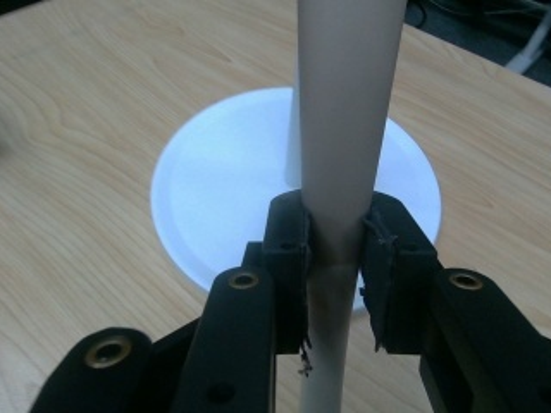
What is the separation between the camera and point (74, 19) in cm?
42.4

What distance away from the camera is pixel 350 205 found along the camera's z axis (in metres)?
0.08

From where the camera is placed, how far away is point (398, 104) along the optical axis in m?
0.35

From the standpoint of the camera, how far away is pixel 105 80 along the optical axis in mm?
361

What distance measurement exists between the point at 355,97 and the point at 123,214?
0.785 feet

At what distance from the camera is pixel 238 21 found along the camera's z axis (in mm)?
428

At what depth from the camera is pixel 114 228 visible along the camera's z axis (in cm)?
26.5

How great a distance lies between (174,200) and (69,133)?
0.416ft

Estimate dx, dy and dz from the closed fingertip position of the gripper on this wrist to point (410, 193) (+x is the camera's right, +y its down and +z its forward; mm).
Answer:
(85, -16, 160)

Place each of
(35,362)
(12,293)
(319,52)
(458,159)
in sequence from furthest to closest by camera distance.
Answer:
(458,159) → (12,293) → (35,362) → (319,52)

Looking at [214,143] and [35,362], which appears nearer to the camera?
[35,362]

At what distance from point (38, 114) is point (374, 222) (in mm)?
344

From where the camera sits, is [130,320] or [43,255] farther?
[43,255]

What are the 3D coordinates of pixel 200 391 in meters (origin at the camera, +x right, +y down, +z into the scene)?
(-0.009, 0.024, 0.048)

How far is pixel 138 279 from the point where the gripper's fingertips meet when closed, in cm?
17.0

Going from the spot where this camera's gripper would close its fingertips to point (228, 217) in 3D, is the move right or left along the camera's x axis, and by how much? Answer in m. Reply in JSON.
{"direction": "left", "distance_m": 0.047}

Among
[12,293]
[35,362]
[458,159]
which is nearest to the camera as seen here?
[35,362]

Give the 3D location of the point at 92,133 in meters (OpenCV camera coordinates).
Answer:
(-0.152, -0.061, 0.319)

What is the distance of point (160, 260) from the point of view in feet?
0.82

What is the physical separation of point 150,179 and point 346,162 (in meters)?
0.24

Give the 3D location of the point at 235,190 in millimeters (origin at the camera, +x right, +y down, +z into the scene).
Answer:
(-29, -12, 273)

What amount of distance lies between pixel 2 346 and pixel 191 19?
365 mm

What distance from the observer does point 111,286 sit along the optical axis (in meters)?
0.24

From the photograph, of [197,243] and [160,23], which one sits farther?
[160,23]

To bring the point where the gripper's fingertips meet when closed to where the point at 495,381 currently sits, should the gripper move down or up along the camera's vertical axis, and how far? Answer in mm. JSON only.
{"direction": "down", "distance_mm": 17}

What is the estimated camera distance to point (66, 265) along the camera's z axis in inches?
9.73

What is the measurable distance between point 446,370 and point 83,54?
1.411 ft
